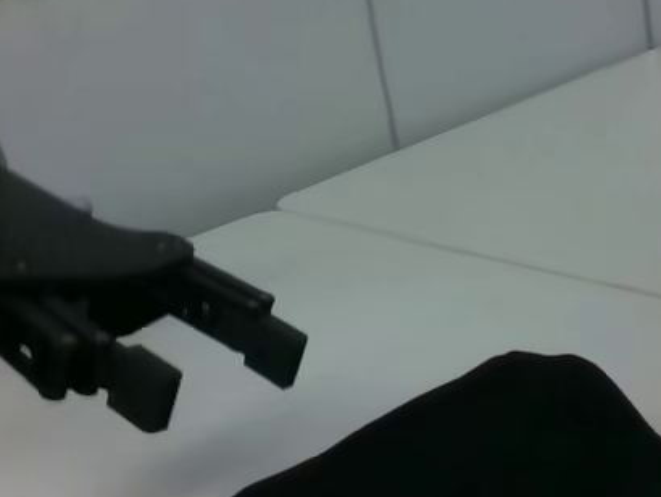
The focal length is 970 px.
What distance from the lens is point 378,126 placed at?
101.4 centimetres

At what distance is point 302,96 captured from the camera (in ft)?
3.149

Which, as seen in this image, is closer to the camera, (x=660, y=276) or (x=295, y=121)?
(x=660, y=276)

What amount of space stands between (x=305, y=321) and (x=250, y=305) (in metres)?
0.224

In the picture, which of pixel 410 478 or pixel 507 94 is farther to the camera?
pixel 507 94

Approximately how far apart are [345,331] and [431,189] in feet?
0.920

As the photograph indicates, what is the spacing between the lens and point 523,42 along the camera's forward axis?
3.581 feet

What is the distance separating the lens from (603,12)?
3.735 ft

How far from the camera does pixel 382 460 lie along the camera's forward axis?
43.8 centimetres

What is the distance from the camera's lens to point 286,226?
2.768 feet

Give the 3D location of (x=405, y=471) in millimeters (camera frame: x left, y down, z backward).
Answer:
(-32, 96, -428)

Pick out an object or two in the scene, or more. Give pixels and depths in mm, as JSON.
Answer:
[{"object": "black shirt", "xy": [539, 489], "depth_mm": 403}]

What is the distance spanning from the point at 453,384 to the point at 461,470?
6.8 cm

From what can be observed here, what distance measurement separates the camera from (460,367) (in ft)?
1.741

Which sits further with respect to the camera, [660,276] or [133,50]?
[133,50]

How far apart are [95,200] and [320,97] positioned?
248 millimetres

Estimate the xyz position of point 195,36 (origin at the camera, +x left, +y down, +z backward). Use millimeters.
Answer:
(124, -196, -890)

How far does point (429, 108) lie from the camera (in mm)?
1044
